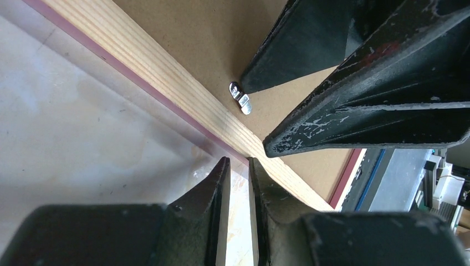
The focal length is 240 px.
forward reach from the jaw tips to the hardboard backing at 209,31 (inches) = 1.6
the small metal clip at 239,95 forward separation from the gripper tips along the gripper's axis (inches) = 1.2
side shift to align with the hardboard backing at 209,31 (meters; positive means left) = 0.016
